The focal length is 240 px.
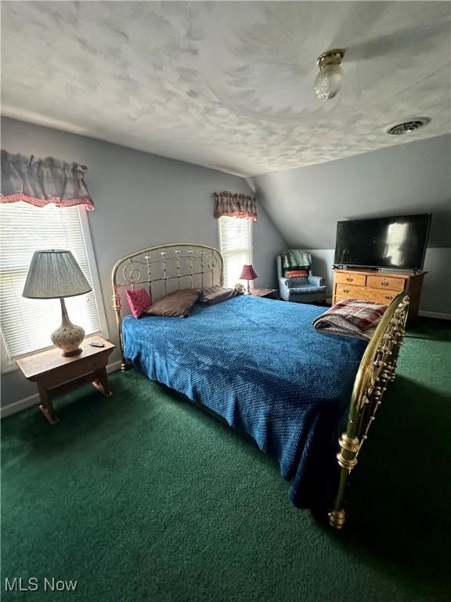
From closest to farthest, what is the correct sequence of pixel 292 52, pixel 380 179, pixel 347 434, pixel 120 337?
pixel 347 434
pixel 292 52
pixel 120 337
pixel 380 179

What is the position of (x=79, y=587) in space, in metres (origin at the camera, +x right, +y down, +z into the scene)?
(-0.63, 1.23, 1.04)

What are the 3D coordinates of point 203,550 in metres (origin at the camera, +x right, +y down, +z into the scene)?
(-0.10, 1.20, 1.16)

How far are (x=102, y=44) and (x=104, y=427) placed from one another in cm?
243

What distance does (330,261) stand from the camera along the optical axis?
15.7 ft

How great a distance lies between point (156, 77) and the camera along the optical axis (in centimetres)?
149

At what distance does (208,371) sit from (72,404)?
144cm

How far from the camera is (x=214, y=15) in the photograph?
109cm

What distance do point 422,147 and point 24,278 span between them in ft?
14.1

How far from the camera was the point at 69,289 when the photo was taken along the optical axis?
186 centimetres

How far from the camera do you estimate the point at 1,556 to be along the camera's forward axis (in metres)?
1.15

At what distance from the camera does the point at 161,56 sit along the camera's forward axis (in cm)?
132

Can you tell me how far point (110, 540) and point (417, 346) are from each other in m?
3.49

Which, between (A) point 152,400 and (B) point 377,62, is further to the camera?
(A) point 152,400

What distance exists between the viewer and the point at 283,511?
1313 mm

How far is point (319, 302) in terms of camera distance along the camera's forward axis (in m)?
4.76

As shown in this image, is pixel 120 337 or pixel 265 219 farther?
pixel 265 219

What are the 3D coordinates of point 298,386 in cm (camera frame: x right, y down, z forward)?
(39, 46, 130)

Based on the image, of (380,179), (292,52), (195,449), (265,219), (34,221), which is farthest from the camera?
(265,219)

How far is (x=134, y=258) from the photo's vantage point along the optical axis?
2.76 meters

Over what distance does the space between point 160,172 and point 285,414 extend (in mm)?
2867

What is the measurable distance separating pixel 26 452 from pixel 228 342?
1615 mm

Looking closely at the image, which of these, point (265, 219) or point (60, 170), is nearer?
point (60, 170)
